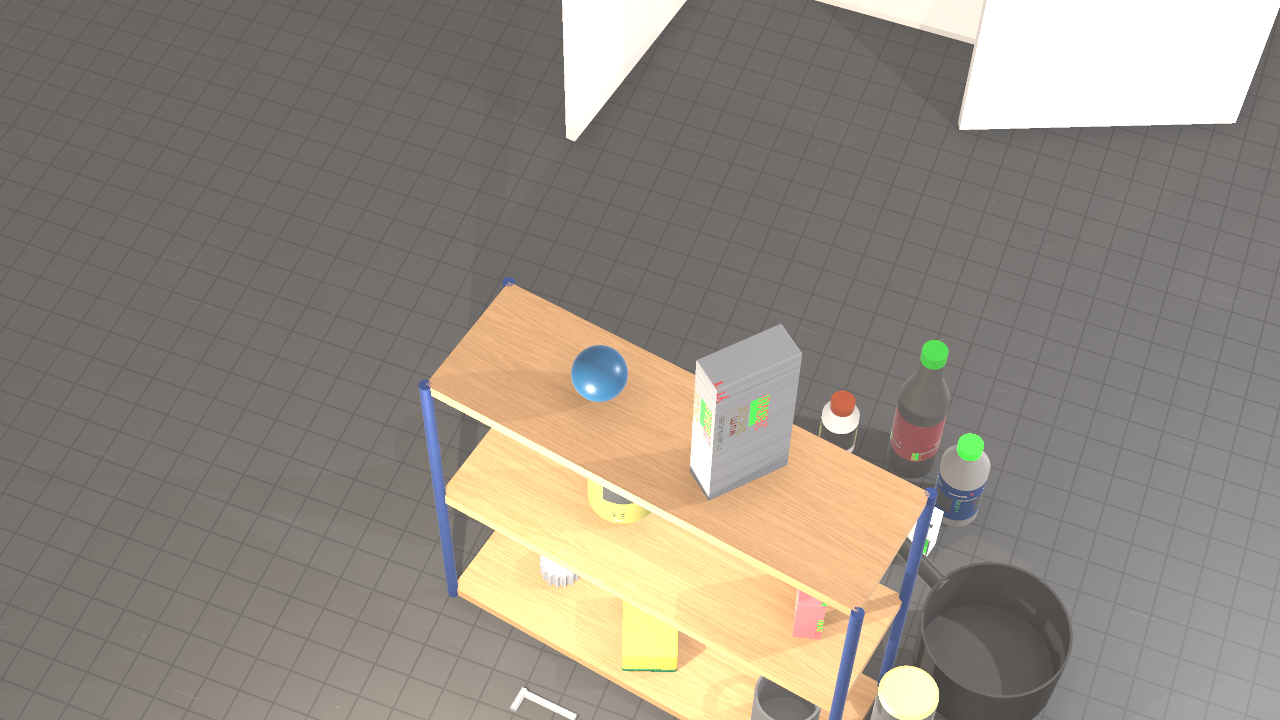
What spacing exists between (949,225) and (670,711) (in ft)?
2.665

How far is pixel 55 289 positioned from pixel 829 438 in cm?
102.8

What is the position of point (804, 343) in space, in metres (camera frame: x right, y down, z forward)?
(0.212, -0.021, 2.577)

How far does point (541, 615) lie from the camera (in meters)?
2.332

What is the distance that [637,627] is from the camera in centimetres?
227.8

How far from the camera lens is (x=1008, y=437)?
8.194 ft

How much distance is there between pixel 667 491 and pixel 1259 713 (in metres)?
0.814

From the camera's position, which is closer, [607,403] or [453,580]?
[607,403]

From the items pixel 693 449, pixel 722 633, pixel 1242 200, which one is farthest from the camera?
pixel 1242 200

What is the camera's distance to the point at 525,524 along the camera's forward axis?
2.158 m

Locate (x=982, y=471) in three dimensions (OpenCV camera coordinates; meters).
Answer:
(0.401, 0.131, 2.342)

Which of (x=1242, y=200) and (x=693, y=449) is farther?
(x=1242, y=200)

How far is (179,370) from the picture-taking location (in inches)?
100.08

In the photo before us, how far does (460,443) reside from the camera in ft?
8.148

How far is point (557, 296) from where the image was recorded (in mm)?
2616

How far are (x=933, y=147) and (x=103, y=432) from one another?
46.32 inches

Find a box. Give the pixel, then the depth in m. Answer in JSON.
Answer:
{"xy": [744, 411], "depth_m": 1.830}

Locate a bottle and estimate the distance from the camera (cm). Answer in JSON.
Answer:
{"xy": [920, 415], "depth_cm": 234.8}

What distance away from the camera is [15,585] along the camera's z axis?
236.3cm
